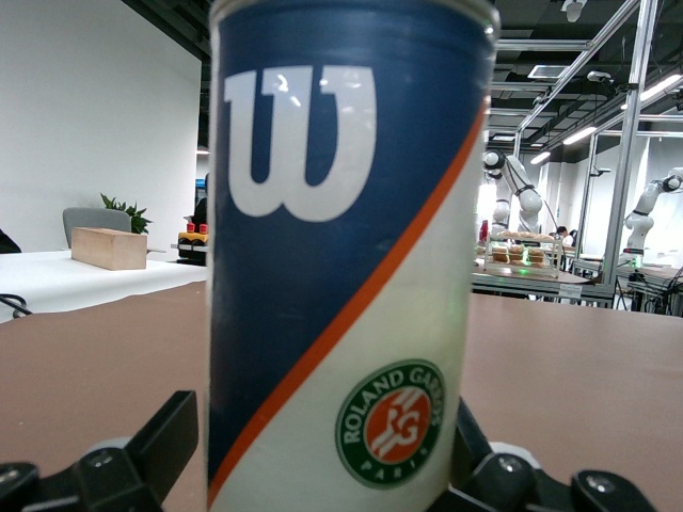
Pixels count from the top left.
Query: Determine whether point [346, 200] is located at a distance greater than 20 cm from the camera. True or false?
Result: False
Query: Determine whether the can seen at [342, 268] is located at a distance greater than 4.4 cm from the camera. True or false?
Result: True
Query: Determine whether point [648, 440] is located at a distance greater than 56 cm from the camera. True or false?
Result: False
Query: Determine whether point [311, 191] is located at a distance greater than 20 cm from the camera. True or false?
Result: False
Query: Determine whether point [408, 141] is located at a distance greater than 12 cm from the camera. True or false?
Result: False
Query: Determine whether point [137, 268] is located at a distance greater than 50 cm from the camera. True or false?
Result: True
